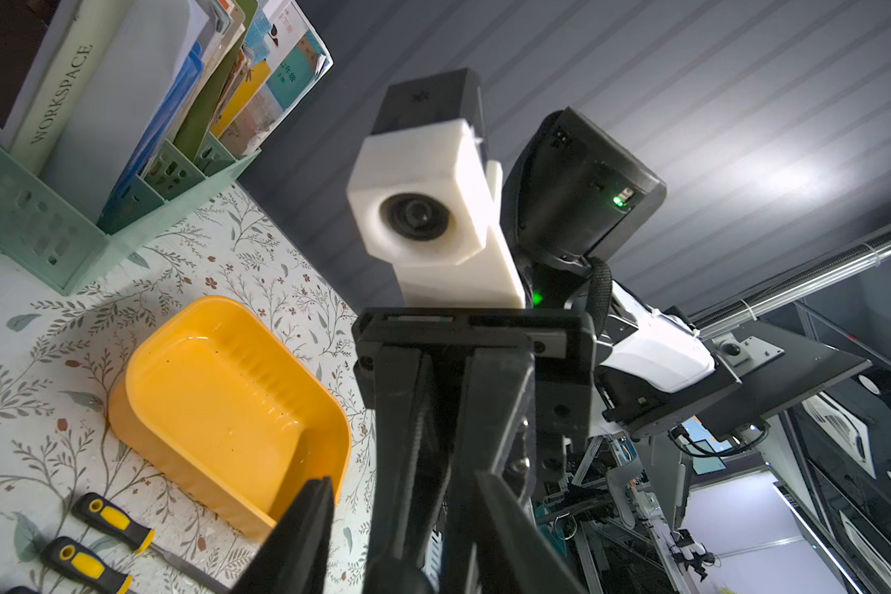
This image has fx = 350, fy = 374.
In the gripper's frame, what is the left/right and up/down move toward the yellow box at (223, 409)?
7.5 in to the left, 7.4 in down

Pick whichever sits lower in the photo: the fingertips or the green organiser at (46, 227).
the fingertips

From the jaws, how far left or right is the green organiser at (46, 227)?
11.0 in to the left

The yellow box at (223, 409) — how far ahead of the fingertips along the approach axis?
8.9 in

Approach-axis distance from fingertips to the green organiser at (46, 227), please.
8.3 in

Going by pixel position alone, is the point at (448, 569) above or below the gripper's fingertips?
below

